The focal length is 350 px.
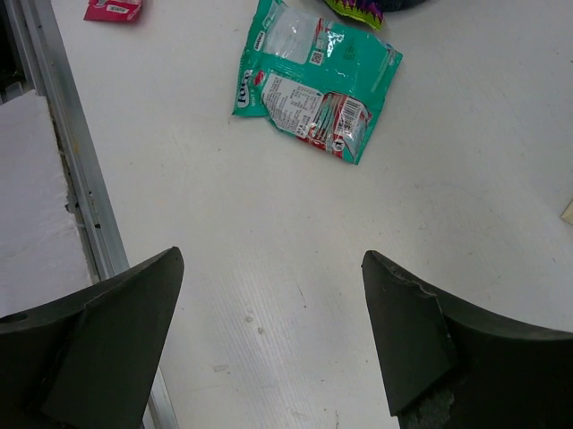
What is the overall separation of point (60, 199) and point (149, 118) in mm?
135

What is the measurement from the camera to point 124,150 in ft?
1.29

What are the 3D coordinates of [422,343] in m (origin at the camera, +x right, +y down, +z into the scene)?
(0.034, 0.031, 0.088)

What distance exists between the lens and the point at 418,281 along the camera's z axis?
4.27 inches

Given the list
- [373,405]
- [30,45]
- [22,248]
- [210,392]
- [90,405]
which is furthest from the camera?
[30,45]

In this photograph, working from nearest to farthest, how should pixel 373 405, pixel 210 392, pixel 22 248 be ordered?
1. pixel 373 405
2. pixel 210 392
3. pixel 22 248

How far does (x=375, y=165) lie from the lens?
34.4cm

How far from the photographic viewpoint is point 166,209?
1.214 ft

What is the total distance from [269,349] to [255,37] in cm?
30.8

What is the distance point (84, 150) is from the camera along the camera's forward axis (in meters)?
0.40

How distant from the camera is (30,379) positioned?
62mm

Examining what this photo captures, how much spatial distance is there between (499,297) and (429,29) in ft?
0.91

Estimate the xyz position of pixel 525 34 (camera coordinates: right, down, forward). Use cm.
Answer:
(23.8, -18.5, 34.5)

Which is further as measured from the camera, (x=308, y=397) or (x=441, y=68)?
(x=441, y=68)

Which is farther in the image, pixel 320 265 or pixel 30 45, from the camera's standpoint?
pixel 30 45

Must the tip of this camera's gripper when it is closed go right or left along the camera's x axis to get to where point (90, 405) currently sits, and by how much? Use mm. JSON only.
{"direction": "left", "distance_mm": 40}

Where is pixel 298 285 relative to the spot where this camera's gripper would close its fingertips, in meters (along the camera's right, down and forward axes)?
(0.017, 0.046, 0.185)

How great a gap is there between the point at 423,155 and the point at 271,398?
270 mm

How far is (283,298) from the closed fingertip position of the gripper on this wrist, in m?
0.19

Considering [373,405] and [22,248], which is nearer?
[373,405]

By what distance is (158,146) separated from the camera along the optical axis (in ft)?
1.27

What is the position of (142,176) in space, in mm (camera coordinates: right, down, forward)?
(-158, -47, 382)

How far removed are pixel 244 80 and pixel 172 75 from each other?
0.10 metres

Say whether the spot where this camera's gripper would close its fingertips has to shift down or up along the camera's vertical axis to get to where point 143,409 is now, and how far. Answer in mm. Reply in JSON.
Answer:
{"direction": "down", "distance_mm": 46}

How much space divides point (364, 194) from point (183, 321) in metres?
0.22

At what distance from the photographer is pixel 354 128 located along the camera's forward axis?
336 millimetres

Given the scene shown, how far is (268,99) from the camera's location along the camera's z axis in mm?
353
